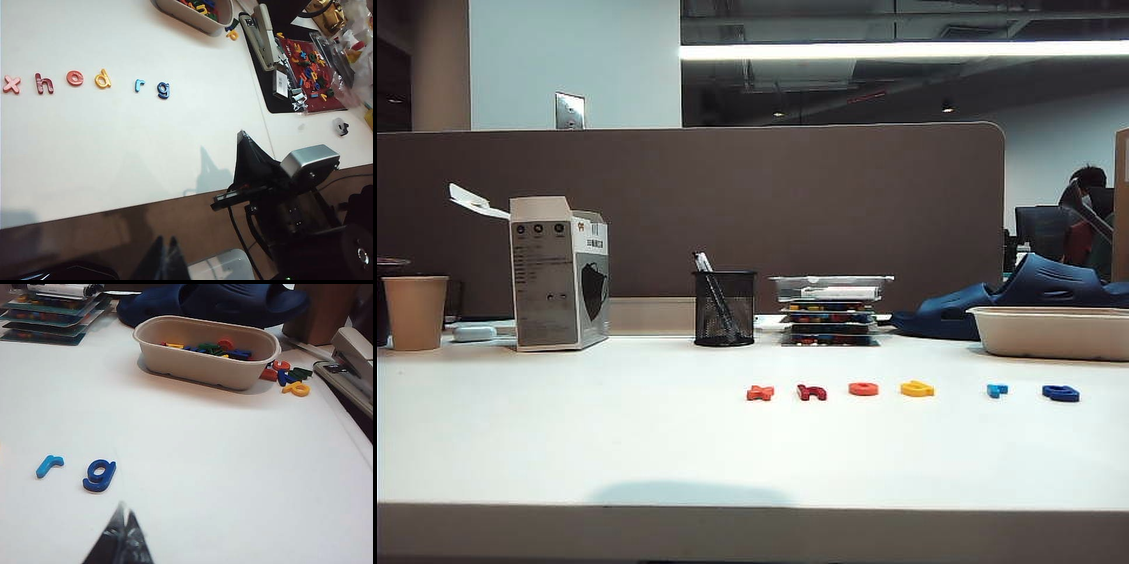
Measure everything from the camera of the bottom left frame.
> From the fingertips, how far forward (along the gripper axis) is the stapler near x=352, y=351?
12 inches
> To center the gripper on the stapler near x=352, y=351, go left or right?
right
